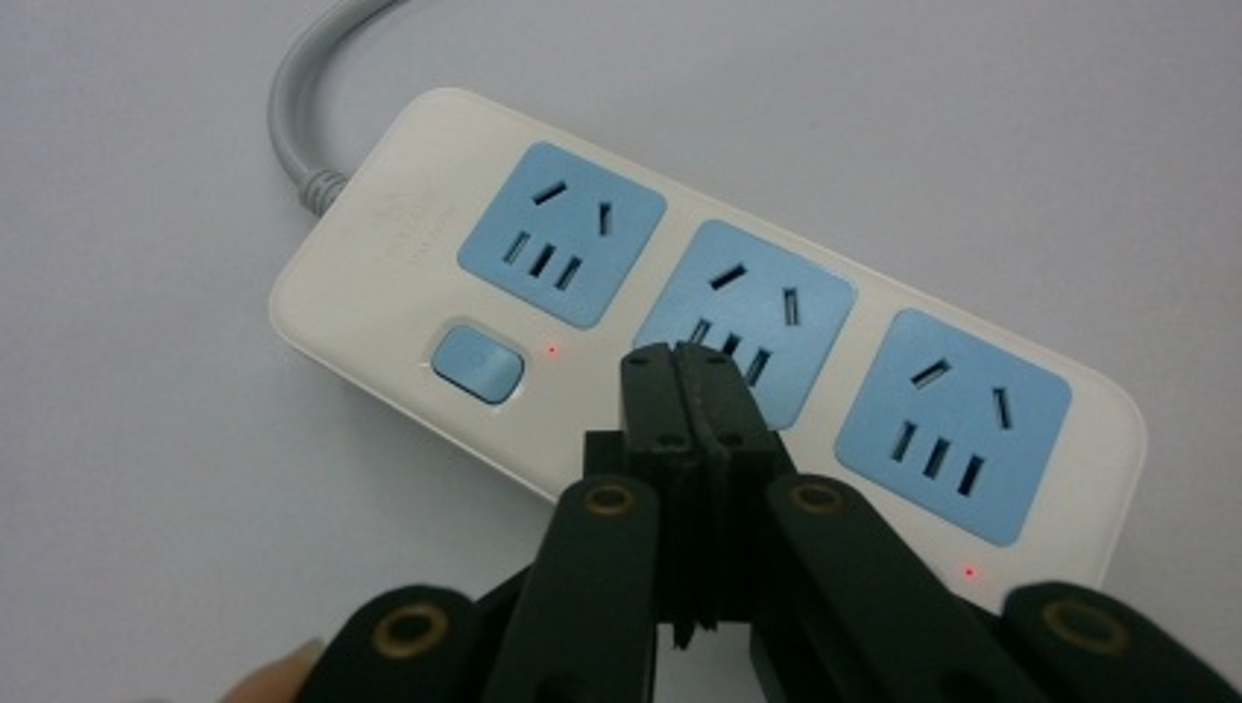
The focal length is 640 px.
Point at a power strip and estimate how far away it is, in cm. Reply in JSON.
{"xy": [704, 323], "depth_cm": 12.5}
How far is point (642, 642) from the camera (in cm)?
5.2
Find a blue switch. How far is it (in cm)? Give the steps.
Pixel: (478, 361)
Edges: (439, 341), (518, 386)
Span in the image = √((518 - 439)² + (386 - 341)²) = 91 px
True span ≈ 1.9 cm
Distance from the camera = focal length × true span / span in the image = 640 × 1.9 / 91 = 13.4 cm
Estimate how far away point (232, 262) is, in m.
0.171
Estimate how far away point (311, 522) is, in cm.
14.8
